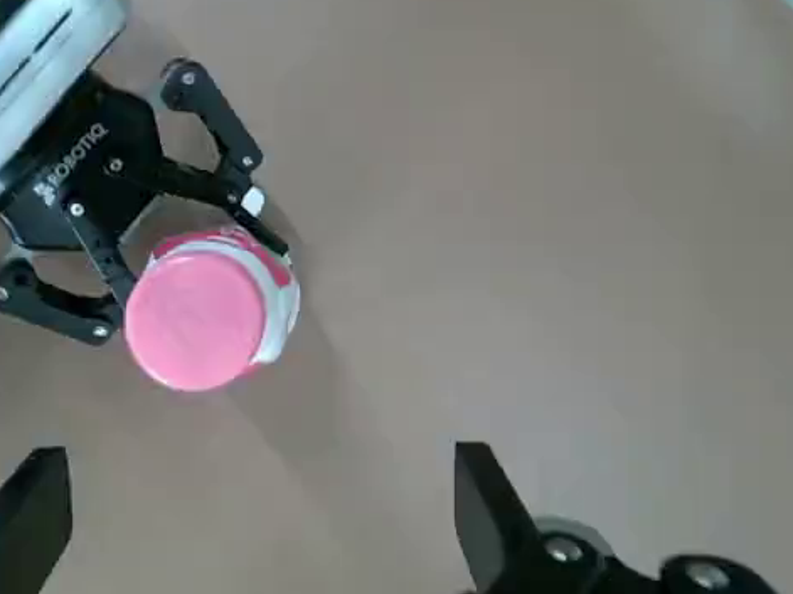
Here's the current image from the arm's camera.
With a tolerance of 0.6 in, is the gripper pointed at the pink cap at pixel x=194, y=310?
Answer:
No.
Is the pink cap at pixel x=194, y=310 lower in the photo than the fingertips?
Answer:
No.
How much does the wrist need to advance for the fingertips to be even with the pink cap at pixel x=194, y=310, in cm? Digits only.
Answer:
3.4
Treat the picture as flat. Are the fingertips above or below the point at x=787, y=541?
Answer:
Above.
